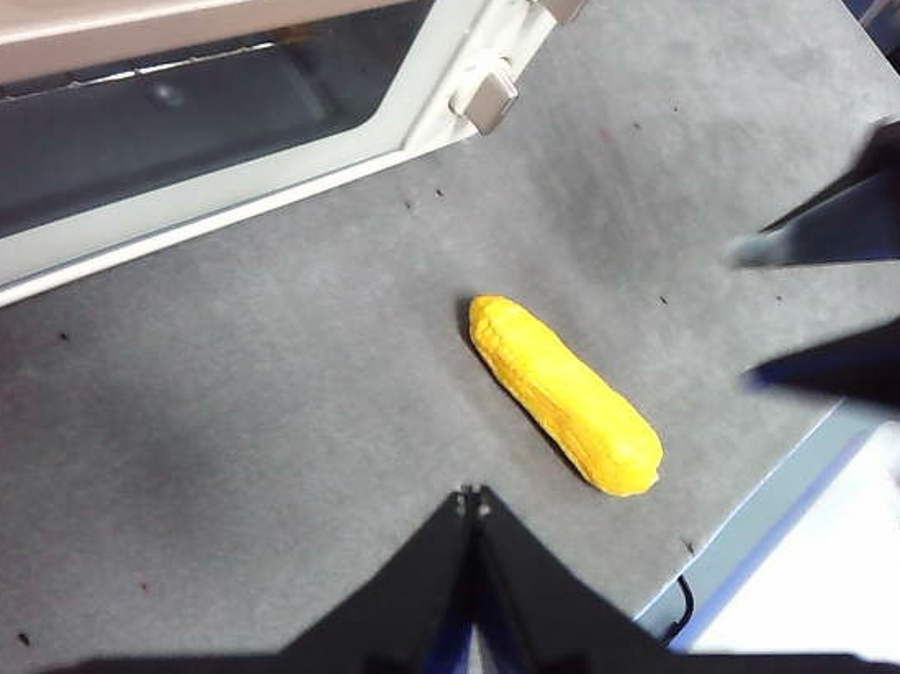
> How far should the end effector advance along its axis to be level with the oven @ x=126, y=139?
7.4 in.
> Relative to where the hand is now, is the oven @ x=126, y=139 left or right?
Left.
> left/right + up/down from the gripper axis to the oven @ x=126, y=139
Left 5.2 in, up 2.0 in.
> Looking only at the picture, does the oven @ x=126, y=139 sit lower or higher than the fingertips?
Higher.
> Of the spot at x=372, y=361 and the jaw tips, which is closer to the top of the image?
The spot at x=372, y=361.
